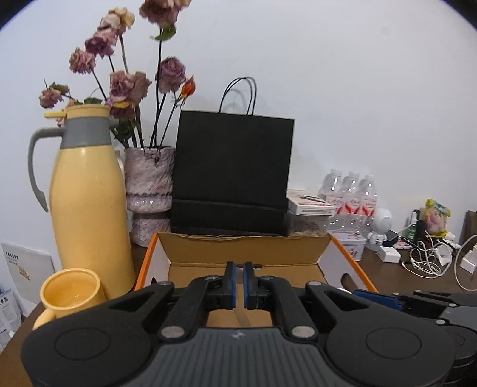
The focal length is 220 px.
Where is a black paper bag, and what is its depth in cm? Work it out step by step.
Location: (232, 163)
Edges: (173, 170), (287, 179)
Span in pixels = √((287 - 173)² + (179 - 170)²) = 114 px
Actual span ≈ 24.8 cm
Distance = focal length · actual span / span in pixels = 220 · 24.8 / 114 = 47.9 cm
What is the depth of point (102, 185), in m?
0.272
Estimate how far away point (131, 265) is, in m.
0.357
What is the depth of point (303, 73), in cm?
49.8
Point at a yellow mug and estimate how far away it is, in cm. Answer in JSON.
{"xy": [71, 290], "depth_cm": 24.8}
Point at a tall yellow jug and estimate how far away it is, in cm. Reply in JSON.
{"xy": [86, 188], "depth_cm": 25.3}
